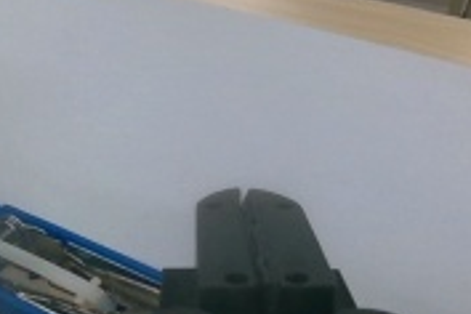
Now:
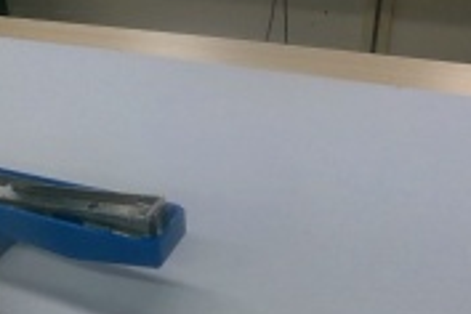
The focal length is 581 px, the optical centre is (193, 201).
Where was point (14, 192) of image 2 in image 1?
[104, 294]
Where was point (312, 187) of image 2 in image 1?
out of view
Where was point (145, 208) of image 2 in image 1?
out of view
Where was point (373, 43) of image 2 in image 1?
out of view
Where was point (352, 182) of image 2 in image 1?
out of view
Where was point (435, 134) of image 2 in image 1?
out of view
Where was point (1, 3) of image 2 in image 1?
out of view
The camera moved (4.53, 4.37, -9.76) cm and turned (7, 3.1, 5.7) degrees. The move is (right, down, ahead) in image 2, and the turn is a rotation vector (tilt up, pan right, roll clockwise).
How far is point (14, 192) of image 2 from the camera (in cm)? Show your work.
In image 1: (104, 294)
Lens distortion: small
Corrected for the turn = (104, 294) rotated by (-7, -3.1, -5.7) degrees = (82, 380)
Shift in y = 380 − 192 = 188 px
Pixels from centre = 380 − 201 = 179 px
Depth = (focal length × move down − pixels from centre × move ahead) ÷ shift = (581 × 4.37 − 179 × (-9.76)) ÷ 188 = (2538.97 − (-1747.04)) ÷ 188 = 4286.01 ÷ 188 = 22.8 cm
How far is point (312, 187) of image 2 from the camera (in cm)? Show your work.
In image 1: out of view, so can't triangulate
Estimated depth ≈ 27.3 cm
